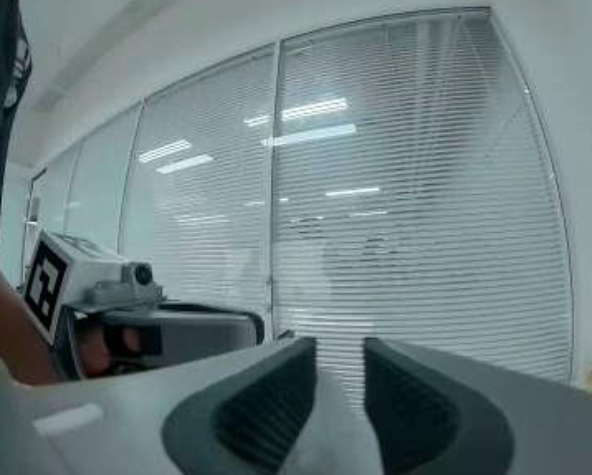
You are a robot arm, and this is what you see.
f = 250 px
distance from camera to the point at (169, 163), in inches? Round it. 53 in
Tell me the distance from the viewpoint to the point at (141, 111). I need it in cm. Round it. 158 cm
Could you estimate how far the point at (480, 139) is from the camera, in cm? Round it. 73 cm
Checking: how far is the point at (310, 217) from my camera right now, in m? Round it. 0.97 m
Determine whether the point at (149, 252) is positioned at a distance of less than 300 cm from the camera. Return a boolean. true
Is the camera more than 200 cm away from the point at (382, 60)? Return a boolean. false
